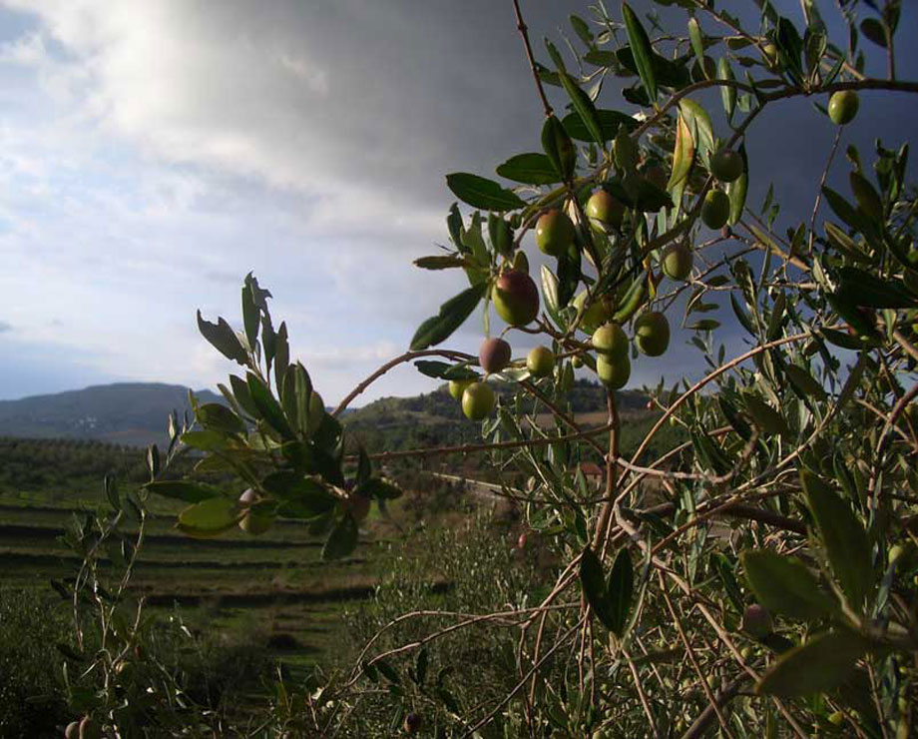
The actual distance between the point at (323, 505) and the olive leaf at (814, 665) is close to 208 millimeters.
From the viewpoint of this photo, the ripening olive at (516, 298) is 371 millimeters away.
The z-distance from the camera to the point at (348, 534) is 359 millimeters.
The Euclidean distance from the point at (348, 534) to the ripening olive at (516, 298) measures 133 millimeters.
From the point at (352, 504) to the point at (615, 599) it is 132 millimeters.
